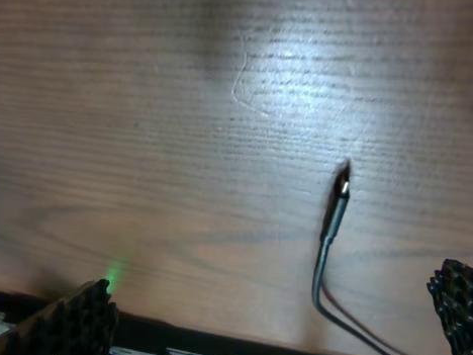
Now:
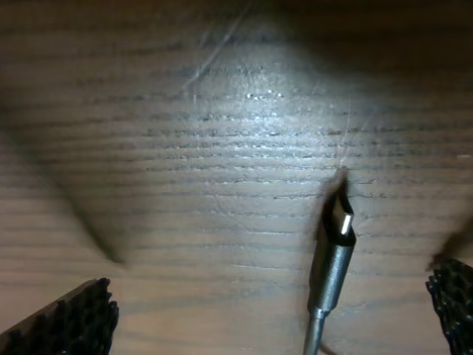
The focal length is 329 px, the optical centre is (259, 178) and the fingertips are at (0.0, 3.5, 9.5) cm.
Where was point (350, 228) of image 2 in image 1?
[347, 188]
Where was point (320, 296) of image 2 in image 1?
[328, 228]
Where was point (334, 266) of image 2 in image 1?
[336, 209]
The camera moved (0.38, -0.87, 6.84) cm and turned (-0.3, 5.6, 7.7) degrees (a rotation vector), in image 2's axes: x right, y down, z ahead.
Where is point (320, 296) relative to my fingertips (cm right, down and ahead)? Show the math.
In image 1: (328, 228)
Lens distortion: small
Without the rotation = (328, 228) rotated by (0.3, -5.6, -7.7) degrees = (301, 218)
Shift in y = 218 - 296 = -78 px
Pixels from centre = 218 - 178 = 40 px
Depth = (focal length * move down - pixels from centre * move ahead) / shift = (329 * (-0.87) - 40 * 6.84) / (-78) = (-286.23 - 273.6) / (-78) = -559.83 / (-78) = 7.2 cm
Right of the camera = (x - centre x) * depth / focal length = (320 - 259) * 7.2 / 329 = 1.3 cm
Down from the camera = (y - centre y) * depth / focal length = (296 - 178) * 7.2 / 329 = 2.6 cm
From the fingertips = (right, down, depth) - fingertips = (1.3, 2.6, 7.2) - (0.0, 3.5, 9.5) = (1.3, -0.9, -2.3) cm
Between the fingers? maybe
